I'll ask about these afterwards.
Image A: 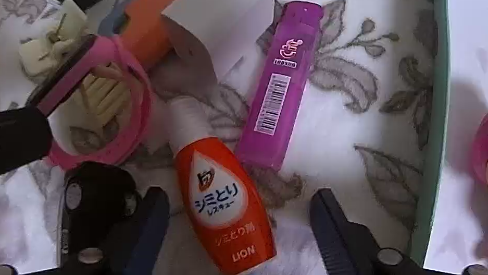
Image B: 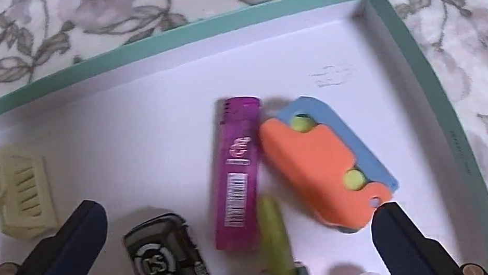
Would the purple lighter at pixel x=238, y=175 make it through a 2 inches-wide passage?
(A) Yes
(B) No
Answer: (A)
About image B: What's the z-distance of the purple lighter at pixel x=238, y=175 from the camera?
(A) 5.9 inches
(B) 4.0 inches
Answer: (A)
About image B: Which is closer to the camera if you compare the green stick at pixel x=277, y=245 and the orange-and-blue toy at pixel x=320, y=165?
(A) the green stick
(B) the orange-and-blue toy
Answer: (A)
